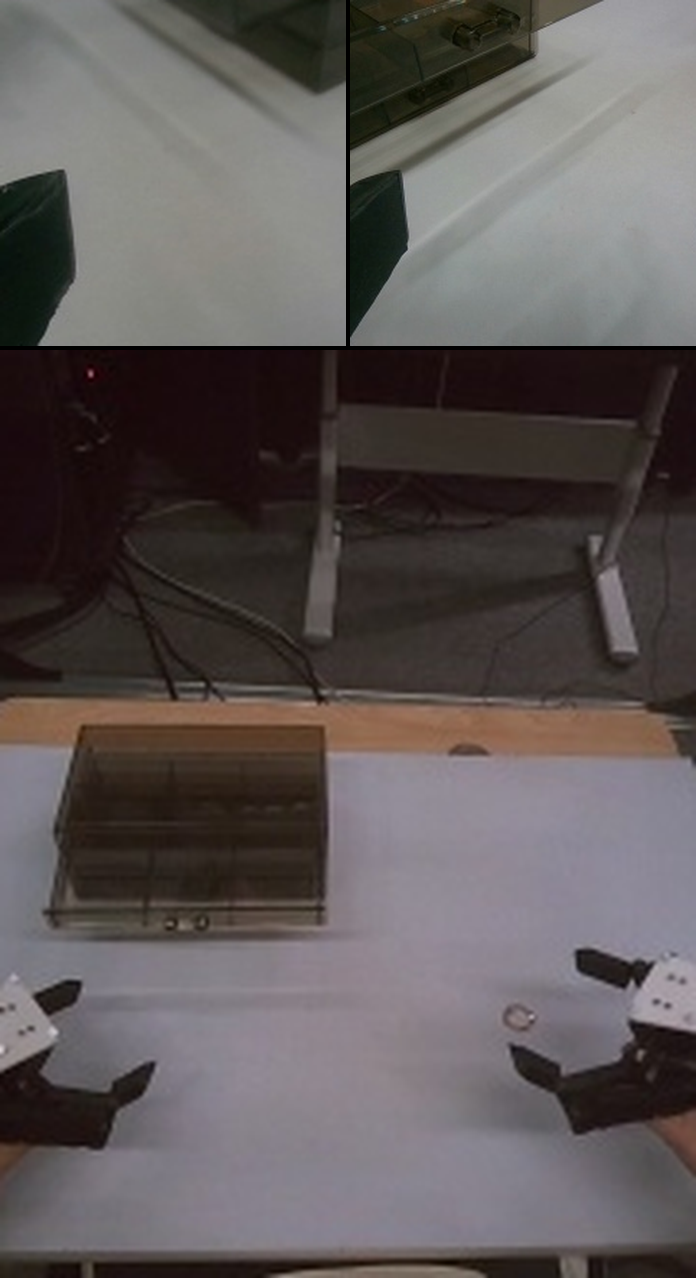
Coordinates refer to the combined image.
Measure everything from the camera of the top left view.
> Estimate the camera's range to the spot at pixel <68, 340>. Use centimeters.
21.7 centimeters from the camera.
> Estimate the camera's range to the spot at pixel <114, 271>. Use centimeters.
24.1 centimeters from the camera.
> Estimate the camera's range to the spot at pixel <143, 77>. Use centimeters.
36.8 centimeters from the camera.
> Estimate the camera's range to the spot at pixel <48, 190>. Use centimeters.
8.4 centimeters from the camera.
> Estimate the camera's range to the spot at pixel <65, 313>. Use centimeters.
22.7 centimeters from the camera.
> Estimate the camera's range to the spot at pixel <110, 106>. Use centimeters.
34.4 centimeters from the camera.
